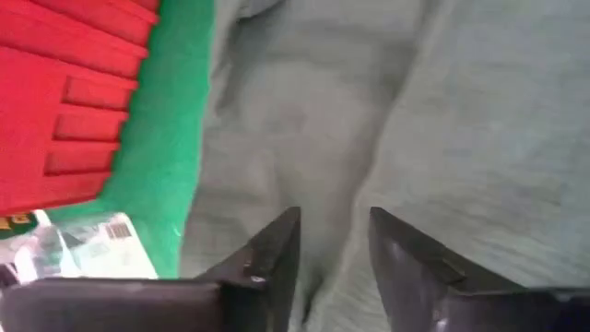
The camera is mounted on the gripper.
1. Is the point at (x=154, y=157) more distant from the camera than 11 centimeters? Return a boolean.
True
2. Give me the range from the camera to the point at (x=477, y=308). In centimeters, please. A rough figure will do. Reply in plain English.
Along the camera's viewing axis, the point at (x=477, y=308) is 5 centimeters out.
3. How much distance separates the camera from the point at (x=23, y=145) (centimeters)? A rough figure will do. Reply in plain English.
From the viewpoint of this photo, the point at (x=23, y=145) is 22 centimeters away.
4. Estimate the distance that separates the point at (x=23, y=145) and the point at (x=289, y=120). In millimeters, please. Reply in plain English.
The estimated distance from the point at (x=289, y=120) to the point at (x=23, y=145) is 201 millimeters.
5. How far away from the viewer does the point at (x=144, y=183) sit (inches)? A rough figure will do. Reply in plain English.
The distance between the lens and the point at (x=144, y=183) is 11 inches.
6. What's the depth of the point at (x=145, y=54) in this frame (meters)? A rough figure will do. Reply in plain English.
The point at (x=145, y=54) sits 0.28 meters from the camera.
